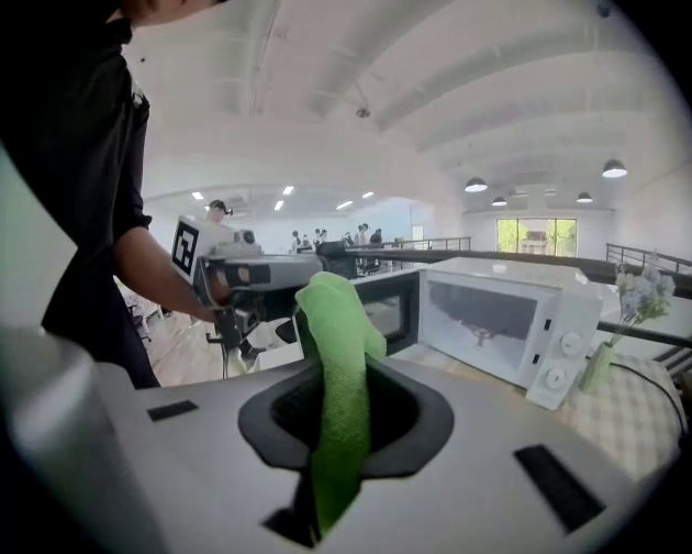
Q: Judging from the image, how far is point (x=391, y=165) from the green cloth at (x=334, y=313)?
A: 4.20 m
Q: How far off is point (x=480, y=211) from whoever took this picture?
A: 4.65 m
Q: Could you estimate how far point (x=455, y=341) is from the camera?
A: 0.43 m
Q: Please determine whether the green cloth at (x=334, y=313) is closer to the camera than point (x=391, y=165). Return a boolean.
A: true
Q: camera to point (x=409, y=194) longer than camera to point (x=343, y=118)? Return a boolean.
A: true
